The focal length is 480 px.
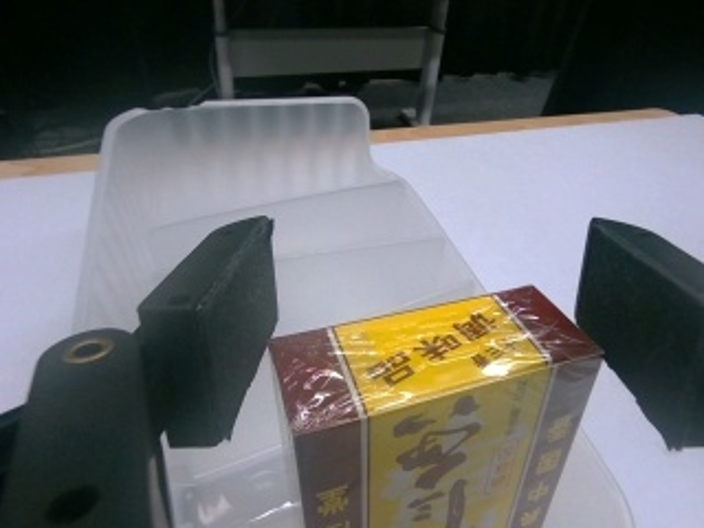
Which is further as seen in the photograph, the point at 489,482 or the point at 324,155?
the point at 324,155

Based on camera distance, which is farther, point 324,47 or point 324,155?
point 324,47

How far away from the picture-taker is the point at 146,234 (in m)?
0.24

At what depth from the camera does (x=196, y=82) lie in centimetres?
195.0

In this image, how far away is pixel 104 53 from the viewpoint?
5.818 ft

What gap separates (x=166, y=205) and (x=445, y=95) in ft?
7.34

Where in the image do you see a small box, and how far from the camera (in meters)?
[436, 405], 0.090 meters

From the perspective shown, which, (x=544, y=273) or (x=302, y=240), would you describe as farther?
(x=544, y=273)

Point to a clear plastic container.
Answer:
(236,155)

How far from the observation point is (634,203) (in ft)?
1.26

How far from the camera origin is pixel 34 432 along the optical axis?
0.195ft

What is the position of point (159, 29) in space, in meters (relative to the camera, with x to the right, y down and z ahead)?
(-0.692, -0.849, 1.792)

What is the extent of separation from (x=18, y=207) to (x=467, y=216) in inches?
12.01

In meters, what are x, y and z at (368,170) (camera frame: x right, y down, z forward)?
(0.010, -0.055, 0.284)

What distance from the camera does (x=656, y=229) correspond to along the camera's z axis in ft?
1.17

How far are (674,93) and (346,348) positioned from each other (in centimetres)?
128.4

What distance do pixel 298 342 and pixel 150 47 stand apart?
2.05 m

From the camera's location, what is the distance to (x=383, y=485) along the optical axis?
9.6 centimetres

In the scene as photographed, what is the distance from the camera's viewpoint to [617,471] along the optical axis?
0.20 m
